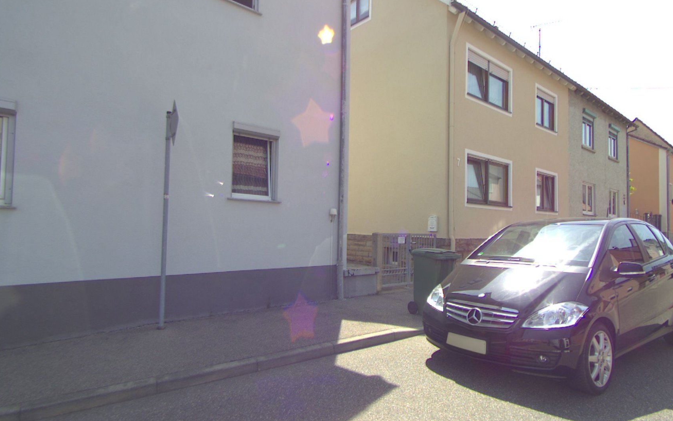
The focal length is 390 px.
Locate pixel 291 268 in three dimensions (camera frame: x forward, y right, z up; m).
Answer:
(6.89, -0.80, -0.98)

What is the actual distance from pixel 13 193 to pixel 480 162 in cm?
1115

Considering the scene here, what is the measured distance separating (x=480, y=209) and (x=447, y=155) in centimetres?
221

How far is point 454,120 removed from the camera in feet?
34.1

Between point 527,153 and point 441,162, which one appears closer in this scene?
point 441,162

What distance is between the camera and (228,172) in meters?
6.06

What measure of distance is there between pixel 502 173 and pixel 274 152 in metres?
8.45

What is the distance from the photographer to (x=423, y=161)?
10468 millimetres

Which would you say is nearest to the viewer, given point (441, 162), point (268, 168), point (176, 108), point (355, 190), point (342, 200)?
point (176, 108)

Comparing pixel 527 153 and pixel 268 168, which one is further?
pixel 527 153

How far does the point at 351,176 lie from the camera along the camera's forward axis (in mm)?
12509

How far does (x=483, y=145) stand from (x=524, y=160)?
265cm

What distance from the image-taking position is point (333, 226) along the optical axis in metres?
7.53

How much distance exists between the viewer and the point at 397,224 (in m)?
11.0

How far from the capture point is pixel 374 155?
11.8 m

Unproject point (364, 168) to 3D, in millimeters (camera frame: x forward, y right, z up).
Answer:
(12089, 849, 1251)

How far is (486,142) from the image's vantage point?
11.5m

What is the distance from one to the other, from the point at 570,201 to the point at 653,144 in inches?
640

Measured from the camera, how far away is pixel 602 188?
18.6 m

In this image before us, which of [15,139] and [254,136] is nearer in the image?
[15,139]

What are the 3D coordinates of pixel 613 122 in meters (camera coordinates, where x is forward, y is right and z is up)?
(19.29, 13.29, 4.08)

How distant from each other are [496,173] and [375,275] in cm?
727

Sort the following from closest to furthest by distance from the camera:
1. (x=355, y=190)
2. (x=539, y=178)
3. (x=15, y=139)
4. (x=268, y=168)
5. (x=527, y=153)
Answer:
(x=15, y=139) < (x=268, y=168) < (x=355, y=190) < (x=527, y=153) < (x=539, y=178)
